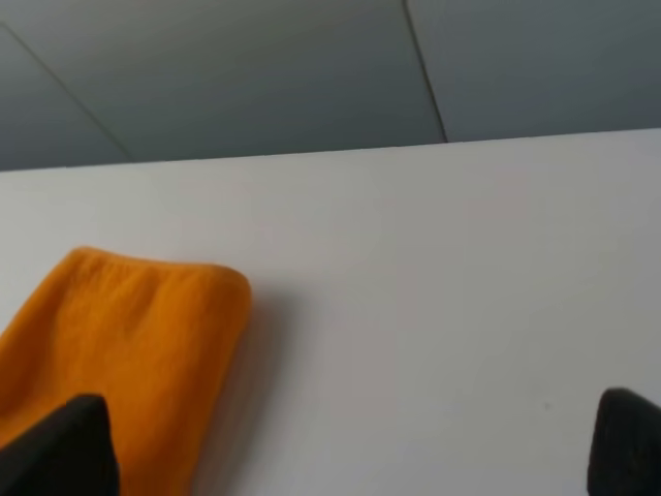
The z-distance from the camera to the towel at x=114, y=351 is 42.8 cm.
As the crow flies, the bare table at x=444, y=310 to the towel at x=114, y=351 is 22.3 cm.
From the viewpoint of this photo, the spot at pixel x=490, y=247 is 42.7 cm away.
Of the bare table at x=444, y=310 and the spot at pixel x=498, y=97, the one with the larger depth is the spot at pixel x=498, y=97.
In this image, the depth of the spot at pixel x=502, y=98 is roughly 53.7 cm.
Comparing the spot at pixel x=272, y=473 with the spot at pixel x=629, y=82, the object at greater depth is the spot at pixel x=629, y=82.
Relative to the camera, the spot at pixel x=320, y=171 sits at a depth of 51.6 cm.
